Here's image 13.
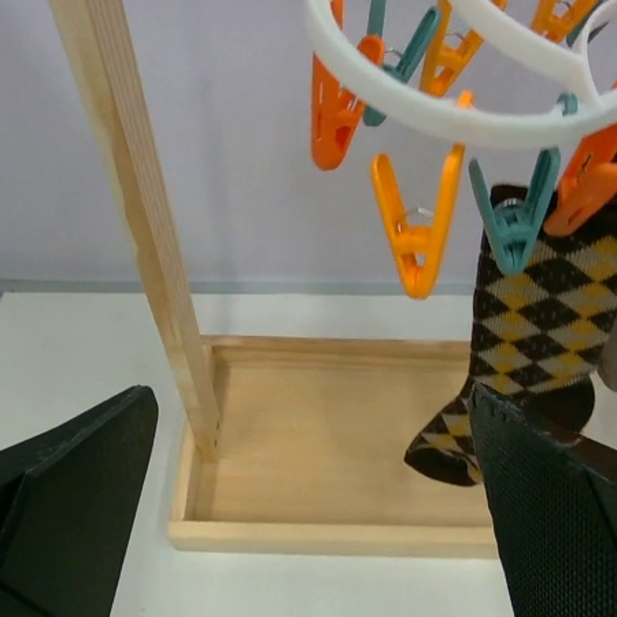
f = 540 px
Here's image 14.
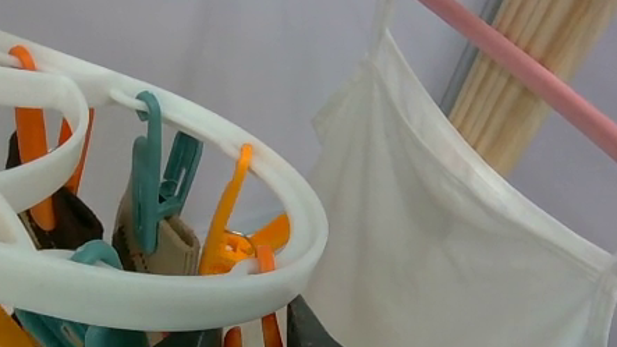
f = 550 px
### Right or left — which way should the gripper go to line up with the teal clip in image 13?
right

